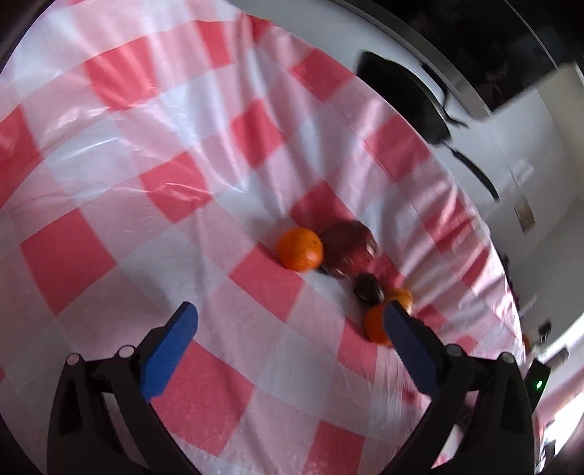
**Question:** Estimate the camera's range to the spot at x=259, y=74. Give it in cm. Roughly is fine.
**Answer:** approximately 19 centimeters

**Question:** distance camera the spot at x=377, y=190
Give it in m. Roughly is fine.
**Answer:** approximately 0.22 meters

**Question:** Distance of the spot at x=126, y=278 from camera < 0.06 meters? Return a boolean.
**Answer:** false

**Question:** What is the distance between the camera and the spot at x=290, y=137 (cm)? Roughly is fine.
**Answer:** approximately 22 centimeters

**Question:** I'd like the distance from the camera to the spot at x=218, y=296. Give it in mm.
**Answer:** approximately 143 millimeters

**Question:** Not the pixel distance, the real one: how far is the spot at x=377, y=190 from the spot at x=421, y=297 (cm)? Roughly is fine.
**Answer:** approximately 15 centimeters

